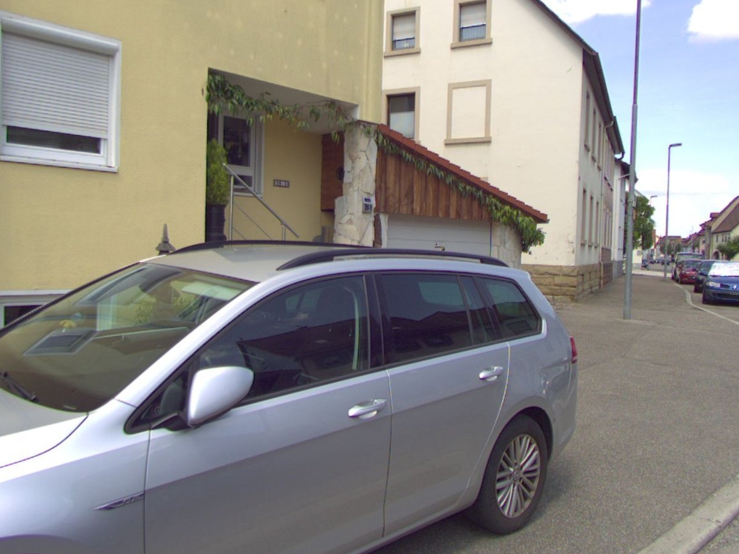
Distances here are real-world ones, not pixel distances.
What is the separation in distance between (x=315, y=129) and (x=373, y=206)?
1853mm

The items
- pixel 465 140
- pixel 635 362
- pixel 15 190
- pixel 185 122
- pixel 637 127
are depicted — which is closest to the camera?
pixel 15 190

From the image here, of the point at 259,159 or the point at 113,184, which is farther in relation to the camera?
the point at 259,159

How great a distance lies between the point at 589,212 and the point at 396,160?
12413 millimetres

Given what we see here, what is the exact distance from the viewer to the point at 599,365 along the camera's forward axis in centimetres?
834

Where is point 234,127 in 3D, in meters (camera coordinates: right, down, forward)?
(-2.68, -2.83, 11.95)

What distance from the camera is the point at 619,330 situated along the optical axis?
1191 cm

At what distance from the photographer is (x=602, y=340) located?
34.9ft

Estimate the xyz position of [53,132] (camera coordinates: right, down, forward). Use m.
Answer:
(-3.48, -1.53, 6.48)

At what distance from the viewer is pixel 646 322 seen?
43.8 ft

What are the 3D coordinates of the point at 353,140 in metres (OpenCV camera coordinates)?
(-0.27, -2.04, 9.57)

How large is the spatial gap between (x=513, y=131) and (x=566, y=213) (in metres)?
2.83

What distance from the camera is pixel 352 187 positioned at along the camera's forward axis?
9.57 metres

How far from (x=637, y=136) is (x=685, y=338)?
473cm

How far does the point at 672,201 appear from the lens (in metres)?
39.5

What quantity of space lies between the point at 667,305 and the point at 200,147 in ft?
49.5

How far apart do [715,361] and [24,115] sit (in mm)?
9611

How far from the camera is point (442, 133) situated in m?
19.6

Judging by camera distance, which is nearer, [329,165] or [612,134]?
[329,165]

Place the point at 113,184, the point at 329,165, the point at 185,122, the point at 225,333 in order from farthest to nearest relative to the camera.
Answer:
the point at 329,165 > the point at 185,122 > the point at 113,184 > the point at 225,333

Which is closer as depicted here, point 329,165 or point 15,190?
point 15,190

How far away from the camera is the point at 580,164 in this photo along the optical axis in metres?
18.1

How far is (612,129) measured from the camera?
28.4 metres
